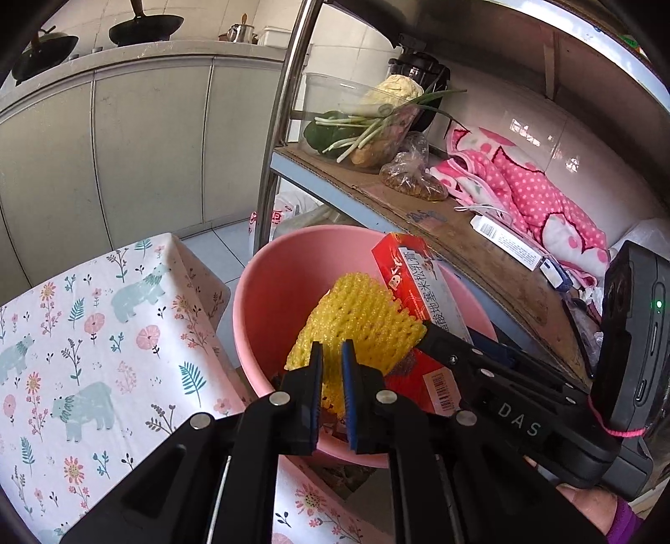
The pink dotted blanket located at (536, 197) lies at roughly 378 mm from the camera.
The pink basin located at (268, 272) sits 204 mm from the camera.
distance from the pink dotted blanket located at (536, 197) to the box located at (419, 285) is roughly 446 mm
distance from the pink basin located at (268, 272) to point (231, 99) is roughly 831 mm
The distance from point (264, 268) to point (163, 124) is 770 mm.
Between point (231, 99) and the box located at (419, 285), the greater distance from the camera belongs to point (231, 99).
